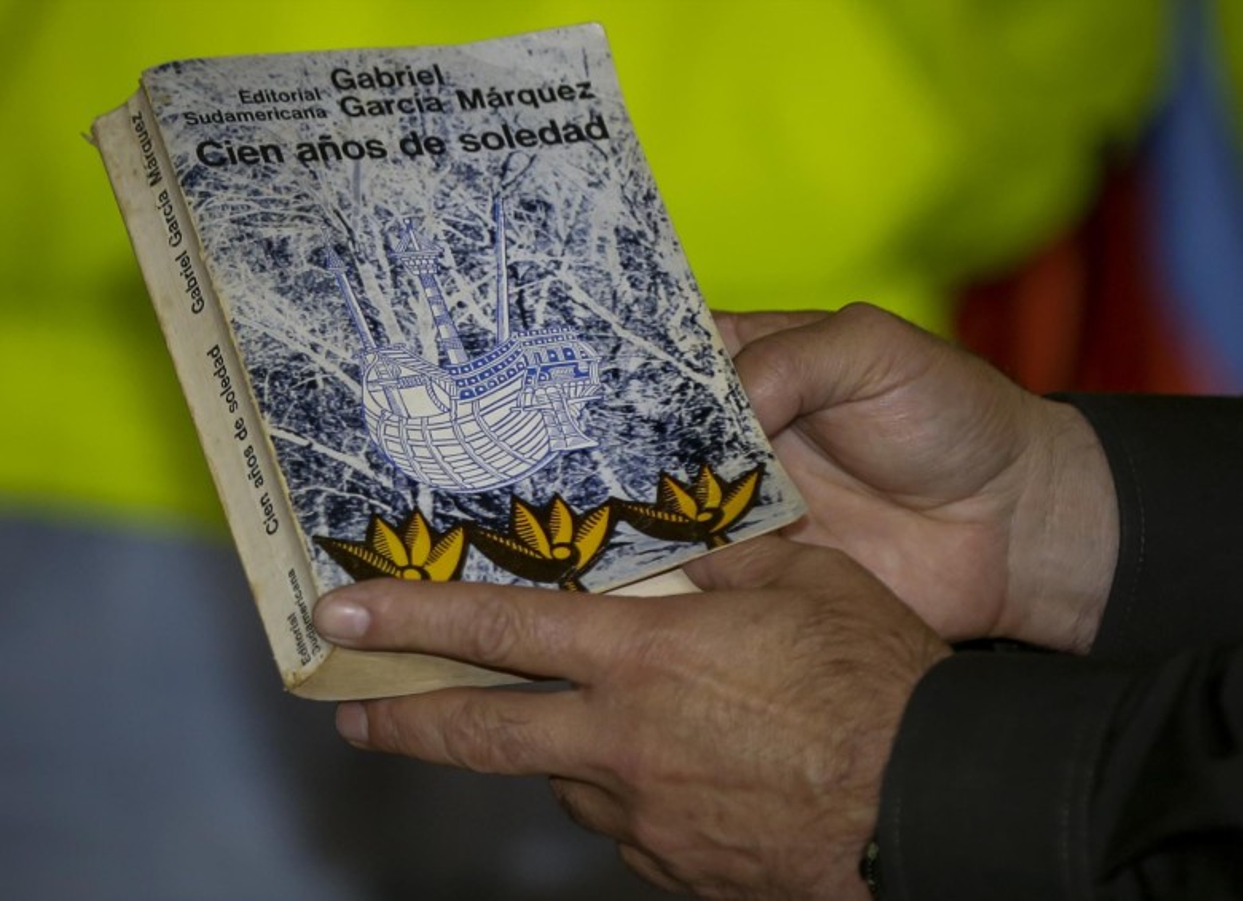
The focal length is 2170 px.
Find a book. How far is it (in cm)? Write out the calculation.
Position in the image: (435, 332)
Endpoints: (177, 64), (679, 586)
Size in pixels = sqrt((679 - 177)**2 + (586 - 64)**2) = 724 px
Actual size ~ 21.0 cm
Distance = focal length * actual size / size in pixels = 2170 * 21.0 / 724 = 62.9 cm
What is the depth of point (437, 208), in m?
0.653
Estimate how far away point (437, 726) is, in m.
0.619
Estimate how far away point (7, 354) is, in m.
0.852
